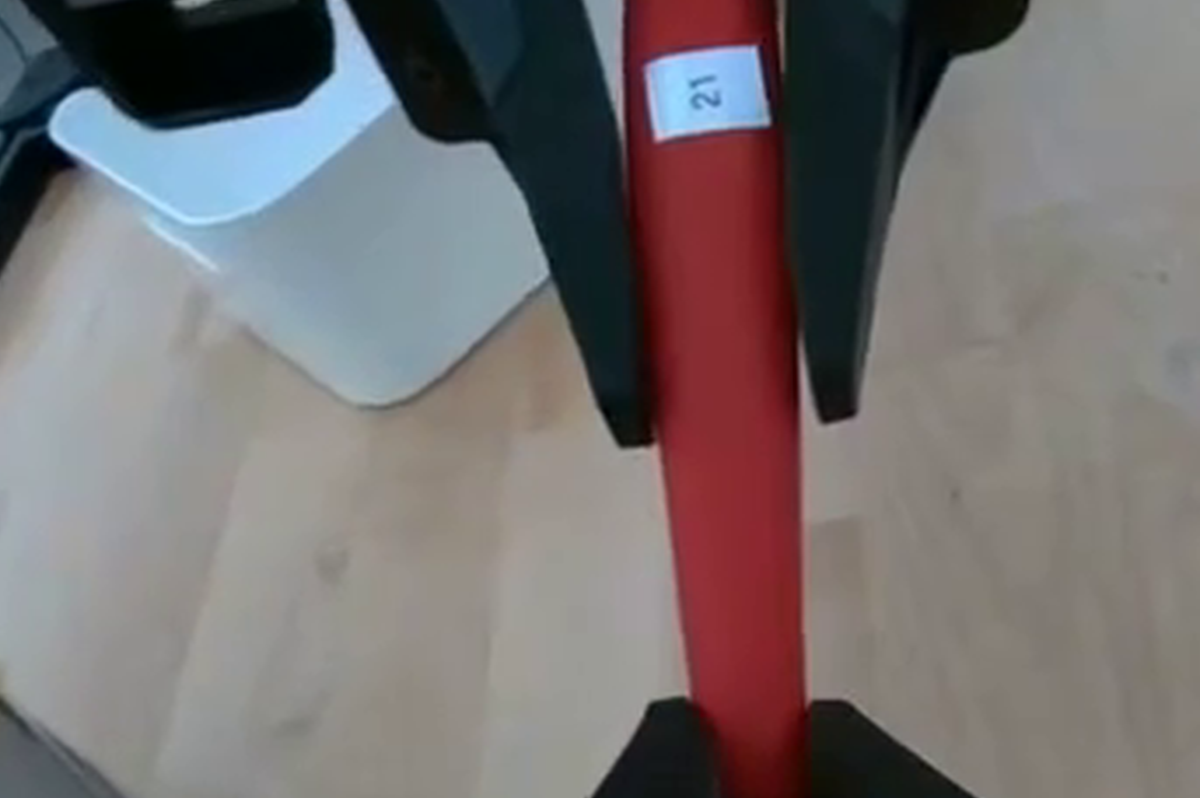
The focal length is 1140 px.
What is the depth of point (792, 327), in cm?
11.2
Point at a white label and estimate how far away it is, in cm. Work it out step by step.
Location: (701, 82)
Opposite edges: (648, 99), (766, 84)
Size in the image = √((766 − 648)² + (99 − 84)²) = 119 px
True size ≈ 1.2 cm
Distance from the camera = focal length × true size / size in the image = 1140 × 1.2 / 119 = 11.5 cm
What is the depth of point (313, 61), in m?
0.175
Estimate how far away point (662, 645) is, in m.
0.267
